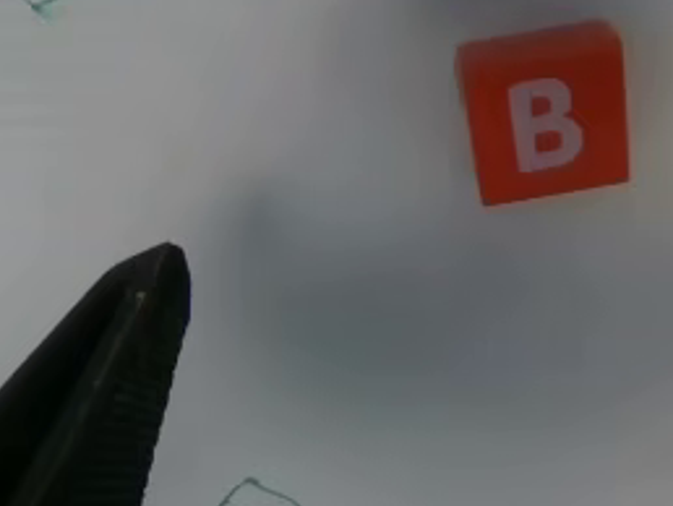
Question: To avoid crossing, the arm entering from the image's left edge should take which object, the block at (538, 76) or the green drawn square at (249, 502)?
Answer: the green drawn square

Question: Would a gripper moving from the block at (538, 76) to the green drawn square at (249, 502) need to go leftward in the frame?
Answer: yes

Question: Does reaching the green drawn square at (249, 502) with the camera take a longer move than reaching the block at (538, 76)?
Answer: yes

